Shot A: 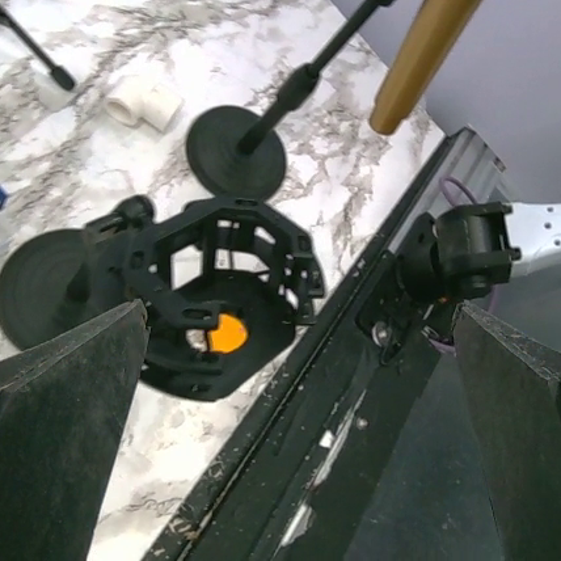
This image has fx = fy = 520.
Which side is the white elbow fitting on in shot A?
left
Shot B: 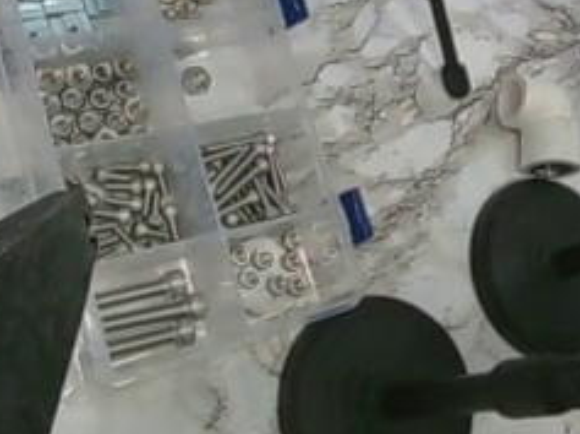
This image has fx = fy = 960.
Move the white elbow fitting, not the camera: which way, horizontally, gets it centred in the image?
left
